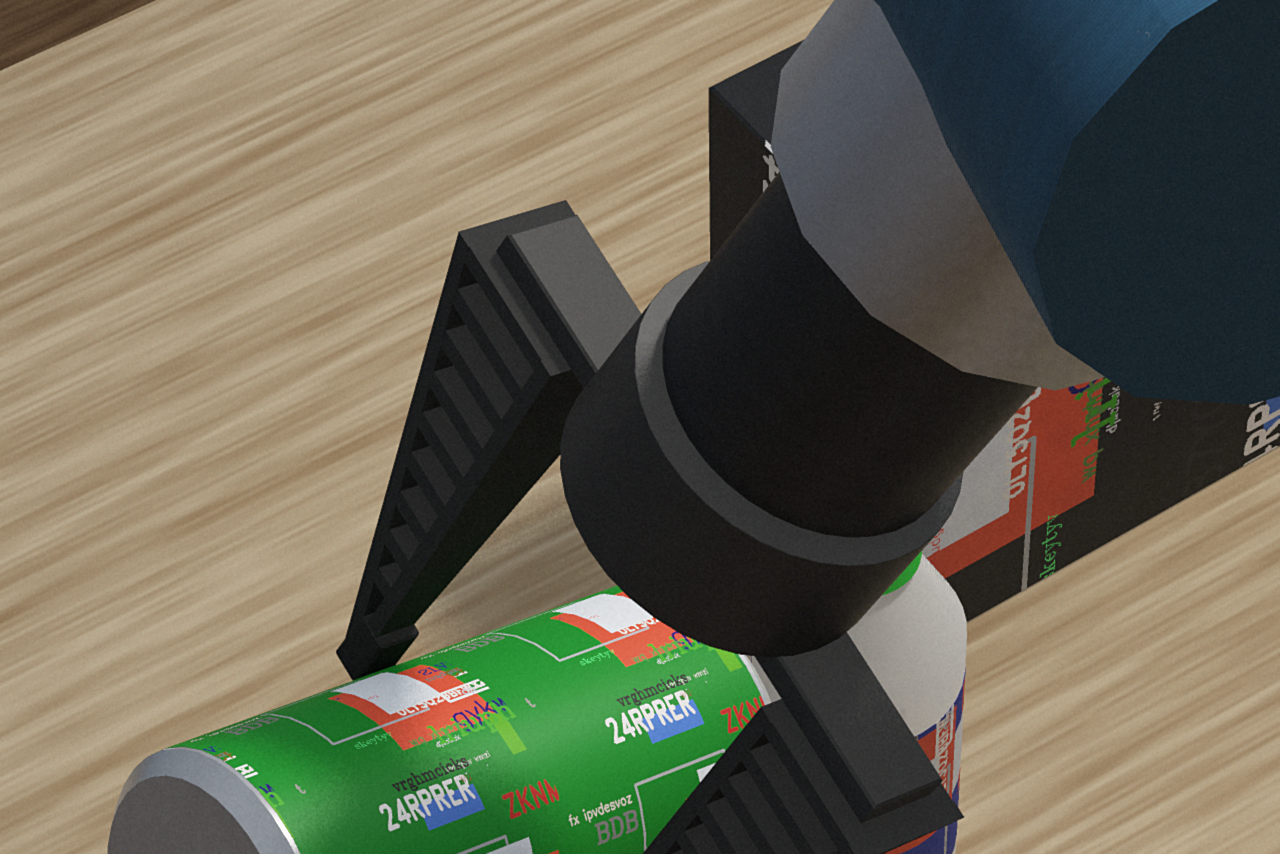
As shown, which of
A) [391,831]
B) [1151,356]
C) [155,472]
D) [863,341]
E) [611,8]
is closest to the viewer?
[1151,356]

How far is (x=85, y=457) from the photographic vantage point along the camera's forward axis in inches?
56.58

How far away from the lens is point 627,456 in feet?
2.774

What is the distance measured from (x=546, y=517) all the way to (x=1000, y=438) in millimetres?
148

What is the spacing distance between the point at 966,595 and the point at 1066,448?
52 millimetres

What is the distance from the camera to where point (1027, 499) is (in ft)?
4.488

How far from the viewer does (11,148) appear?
1.518m

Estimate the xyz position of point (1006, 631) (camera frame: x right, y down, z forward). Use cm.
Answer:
(10.2, 5.7, 139.0)

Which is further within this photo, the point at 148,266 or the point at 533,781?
the point at 148,266

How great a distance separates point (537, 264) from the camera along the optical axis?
0.891 meters

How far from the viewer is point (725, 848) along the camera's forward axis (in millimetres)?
887

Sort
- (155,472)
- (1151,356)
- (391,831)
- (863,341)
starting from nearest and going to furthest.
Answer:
(1151,356), (863,341), (391,831), (155,472)

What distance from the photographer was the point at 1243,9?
2.274ft

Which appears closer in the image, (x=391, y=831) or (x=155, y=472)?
(x=391, y=831)

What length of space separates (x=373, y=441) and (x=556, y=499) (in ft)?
0.188

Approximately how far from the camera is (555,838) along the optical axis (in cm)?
93.9

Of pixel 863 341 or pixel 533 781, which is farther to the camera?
pixel 533 781

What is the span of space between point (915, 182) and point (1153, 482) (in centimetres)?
64.6

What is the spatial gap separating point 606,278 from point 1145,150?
0.204m

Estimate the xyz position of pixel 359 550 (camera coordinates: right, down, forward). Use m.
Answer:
(-0.079, 0.035, 1.413)

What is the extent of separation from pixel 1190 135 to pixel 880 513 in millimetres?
144

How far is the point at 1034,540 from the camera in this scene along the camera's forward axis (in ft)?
4.542

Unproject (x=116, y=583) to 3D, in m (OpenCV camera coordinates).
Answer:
(-0.147, 0.044, 1.407)
